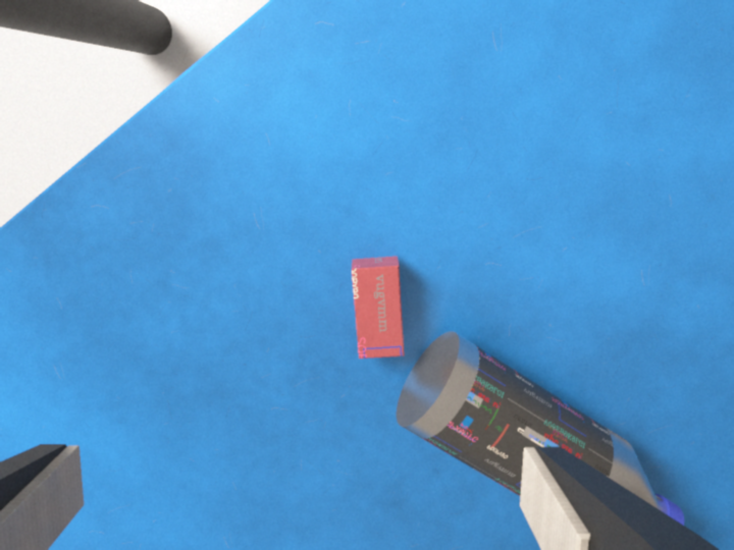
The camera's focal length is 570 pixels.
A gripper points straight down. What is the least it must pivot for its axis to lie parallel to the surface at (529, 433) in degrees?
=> About 63 degrees
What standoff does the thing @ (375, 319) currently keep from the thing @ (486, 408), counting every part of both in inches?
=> About 0.7 inches
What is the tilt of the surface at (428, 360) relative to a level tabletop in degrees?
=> About 90 degrees
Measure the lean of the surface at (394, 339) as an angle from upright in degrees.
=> About 90 degrees
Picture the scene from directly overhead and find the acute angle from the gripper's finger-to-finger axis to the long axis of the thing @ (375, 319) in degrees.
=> About 85 degrees
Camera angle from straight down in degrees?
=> About 17 degrees
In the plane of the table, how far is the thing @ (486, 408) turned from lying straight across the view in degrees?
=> About 34 degrees
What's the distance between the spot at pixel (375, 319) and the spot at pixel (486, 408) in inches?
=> About 3.4 inches
